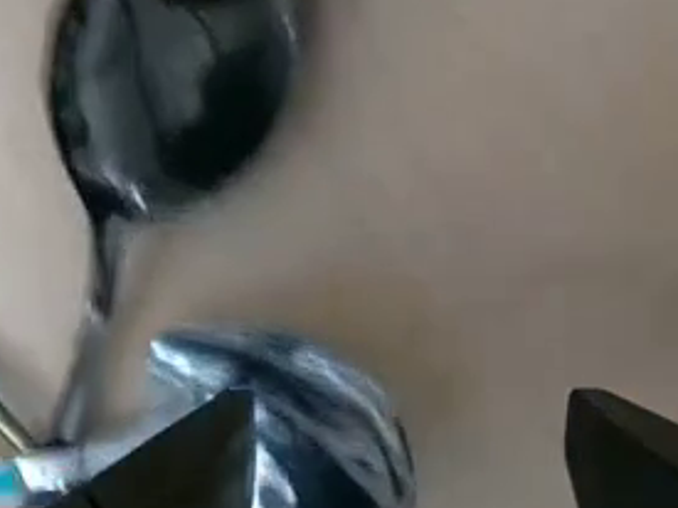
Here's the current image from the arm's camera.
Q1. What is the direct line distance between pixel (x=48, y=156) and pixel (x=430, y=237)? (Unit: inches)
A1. roughly 3 inches

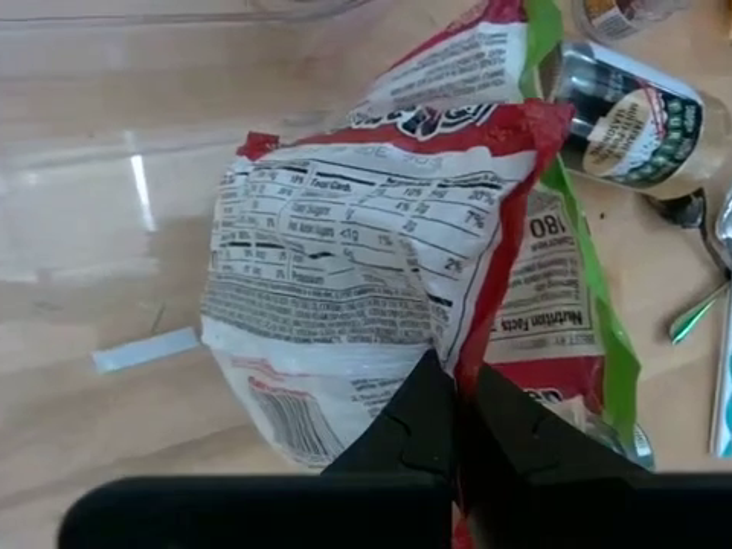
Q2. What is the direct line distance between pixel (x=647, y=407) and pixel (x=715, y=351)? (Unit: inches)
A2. roughly 3 inches

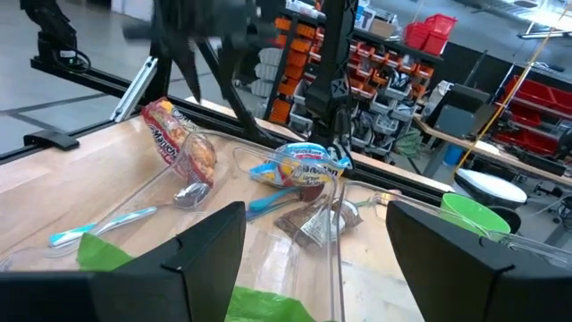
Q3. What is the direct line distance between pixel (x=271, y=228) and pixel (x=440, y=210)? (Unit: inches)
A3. roughly 14 inches

